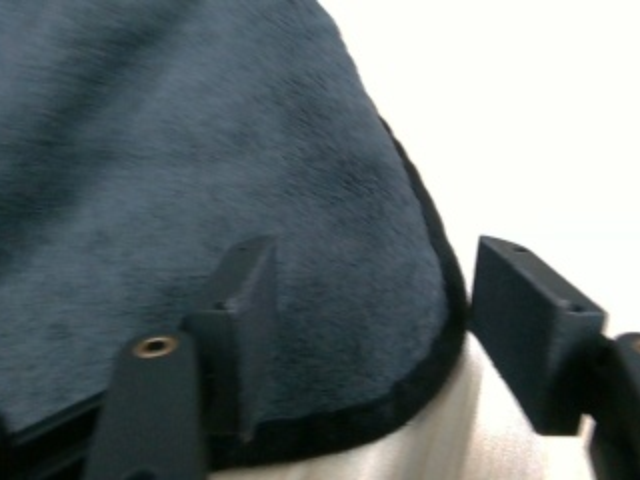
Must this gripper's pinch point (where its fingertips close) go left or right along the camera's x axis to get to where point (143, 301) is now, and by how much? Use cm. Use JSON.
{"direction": "left", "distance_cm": 6.0}

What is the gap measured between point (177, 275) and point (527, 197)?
0.105m

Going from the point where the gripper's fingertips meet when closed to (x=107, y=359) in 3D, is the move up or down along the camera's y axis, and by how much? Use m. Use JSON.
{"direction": "down", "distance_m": 0.021}

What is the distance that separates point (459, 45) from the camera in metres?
0.160

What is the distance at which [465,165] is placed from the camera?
5.40 inches

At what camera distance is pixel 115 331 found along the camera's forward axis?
109 millimetres

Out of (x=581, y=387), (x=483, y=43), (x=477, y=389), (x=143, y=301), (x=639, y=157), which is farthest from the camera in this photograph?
(x=483, y=43)

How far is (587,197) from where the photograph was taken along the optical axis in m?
0.130

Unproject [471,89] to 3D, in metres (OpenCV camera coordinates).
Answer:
(0.053, -0.053, 0.150)

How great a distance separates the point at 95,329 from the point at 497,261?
9.6 cm

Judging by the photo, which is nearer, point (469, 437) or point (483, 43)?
point (469, 437)

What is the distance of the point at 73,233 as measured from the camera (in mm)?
124

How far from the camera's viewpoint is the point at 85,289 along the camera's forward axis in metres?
0.115

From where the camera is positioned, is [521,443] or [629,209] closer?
[521,443]

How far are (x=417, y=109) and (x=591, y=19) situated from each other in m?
0.084

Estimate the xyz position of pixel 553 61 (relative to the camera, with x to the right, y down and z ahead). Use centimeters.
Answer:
(8.5, -6.6, 15.5)

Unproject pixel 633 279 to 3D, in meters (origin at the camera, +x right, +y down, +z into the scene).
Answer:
(0.089, 0.011, 0.118)

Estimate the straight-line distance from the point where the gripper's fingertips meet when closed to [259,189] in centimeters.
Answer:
4.2

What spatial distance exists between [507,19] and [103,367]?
0.180m

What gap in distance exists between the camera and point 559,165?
13.5 centimetres

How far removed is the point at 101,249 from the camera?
4.76 inches

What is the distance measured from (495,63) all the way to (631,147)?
0.054 metres

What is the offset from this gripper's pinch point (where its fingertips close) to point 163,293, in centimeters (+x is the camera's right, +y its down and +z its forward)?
(-5.6, 0.6, 0.3)

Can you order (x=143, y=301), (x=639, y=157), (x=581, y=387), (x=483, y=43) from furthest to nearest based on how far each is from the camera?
(x=483, y=43)
(x=639, y=157)
(x=143, y=301)
(x=581, y=387)

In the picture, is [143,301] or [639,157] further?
[639,157]

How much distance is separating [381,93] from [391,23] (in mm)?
37

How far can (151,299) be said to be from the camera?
0.115m
